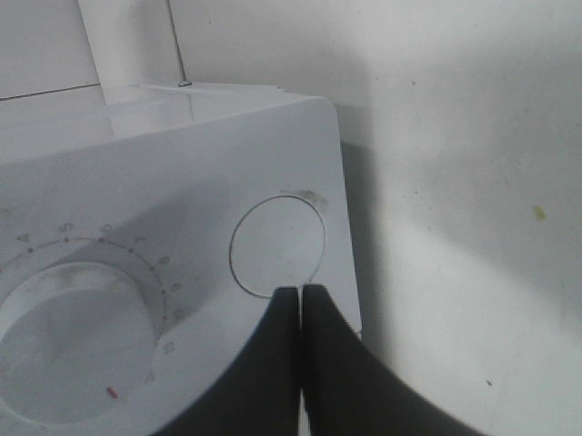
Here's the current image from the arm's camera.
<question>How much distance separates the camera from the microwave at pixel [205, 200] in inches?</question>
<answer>5.3</answer>
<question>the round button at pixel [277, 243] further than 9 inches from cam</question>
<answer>no</answer>
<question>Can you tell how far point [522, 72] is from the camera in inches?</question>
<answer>4.1</answer>
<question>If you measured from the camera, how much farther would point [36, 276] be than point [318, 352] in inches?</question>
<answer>1.1</answer>
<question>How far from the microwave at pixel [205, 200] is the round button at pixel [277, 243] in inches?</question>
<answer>1.2</answer>
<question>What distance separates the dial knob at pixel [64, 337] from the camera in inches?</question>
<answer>4.3</answer>
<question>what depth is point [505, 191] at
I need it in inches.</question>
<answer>4.5</answer>
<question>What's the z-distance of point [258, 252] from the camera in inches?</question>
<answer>5.7</answer>
